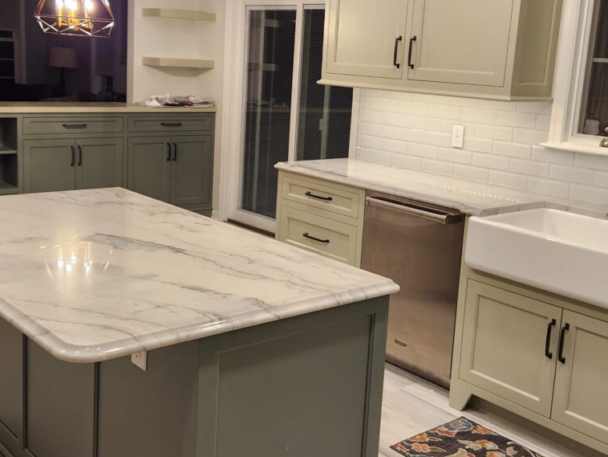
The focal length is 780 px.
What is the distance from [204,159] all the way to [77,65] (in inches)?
229

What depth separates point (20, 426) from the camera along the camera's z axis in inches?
103

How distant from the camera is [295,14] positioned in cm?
580

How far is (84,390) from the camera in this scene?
2206mm

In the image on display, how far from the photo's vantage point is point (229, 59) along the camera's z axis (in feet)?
21.0

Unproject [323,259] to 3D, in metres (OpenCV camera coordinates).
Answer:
(0.06, 0.09, 2.35)

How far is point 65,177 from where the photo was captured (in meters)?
5.84

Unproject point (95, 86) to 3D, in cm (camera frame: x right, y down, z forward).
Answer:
(-314, -213, 1164)

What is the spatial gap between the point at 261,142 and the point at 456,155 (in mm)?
2521

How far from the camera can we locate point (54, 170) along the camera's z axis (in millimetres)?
5772

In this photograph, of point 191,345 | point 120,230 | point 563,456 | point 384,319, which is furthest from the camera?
point 563,456

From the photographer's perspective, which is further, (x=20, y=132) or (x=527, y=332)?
(x=20, y=132)

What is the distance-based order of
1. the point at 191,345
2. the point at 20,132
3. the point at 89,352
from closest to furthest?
the point at 89,352, the point at 191,345, the point at 20,132

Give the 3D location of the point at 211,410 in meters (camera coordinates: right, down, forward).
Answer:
(-0.22, 0.42, 1.82)

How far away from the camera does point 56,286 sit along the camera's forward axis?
6.24 ft

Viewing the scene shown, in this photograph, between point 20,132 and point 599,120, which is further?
point 20,132

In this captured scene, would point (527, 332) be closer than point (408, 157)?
Yes

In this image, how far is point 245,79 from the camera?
636cm

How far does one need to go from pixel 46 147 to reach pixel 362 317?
13.9 ft

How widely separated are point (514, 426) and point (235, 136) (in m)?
3.81

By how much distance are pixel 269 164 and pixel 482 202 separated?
312 cm

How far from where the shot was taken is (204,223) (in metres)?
2.75

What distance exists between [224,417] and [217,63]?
5.04 m
